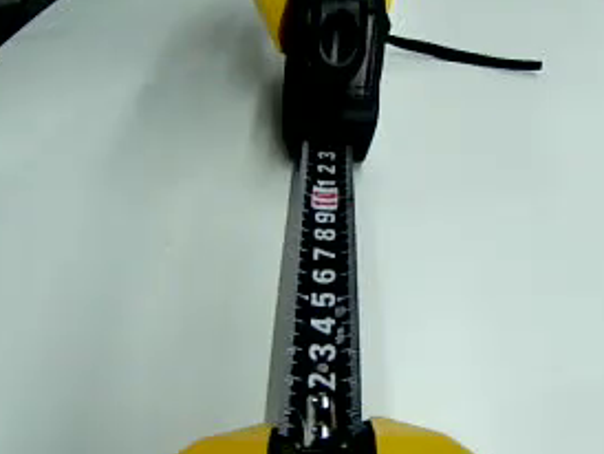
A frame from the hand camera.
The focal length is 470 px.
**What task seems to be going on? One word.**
Measuring

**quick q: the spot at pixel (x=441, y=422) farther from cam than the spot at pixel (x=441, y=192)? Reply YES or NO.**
NO

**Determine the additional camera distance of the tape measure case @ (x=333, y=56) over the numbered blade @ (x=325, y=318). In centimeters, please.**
4

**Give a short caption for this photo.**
Extended tape measure on a white surface

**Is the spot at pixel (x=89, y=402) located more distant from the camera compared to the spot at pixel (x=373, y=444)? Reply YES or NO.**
YES

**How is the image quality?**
The image is soft and slightly blurry, with fairly even, bright lighting.

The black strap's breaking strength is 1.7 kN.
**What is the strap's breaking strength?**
The strap's breaking strength is 1.7 kN.

